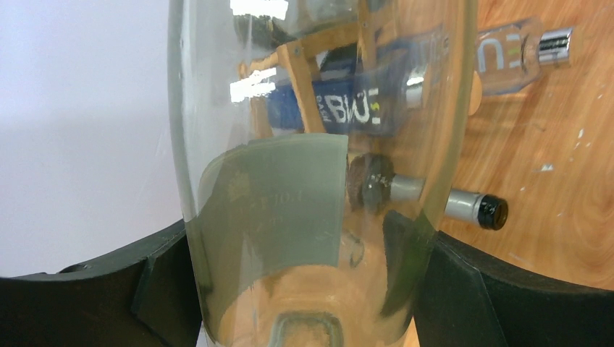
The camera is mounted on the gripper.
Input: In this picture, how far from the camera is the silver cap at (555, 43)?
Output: about 0.255 meters
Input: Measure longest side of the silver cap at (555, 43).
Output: about 0.030 meters
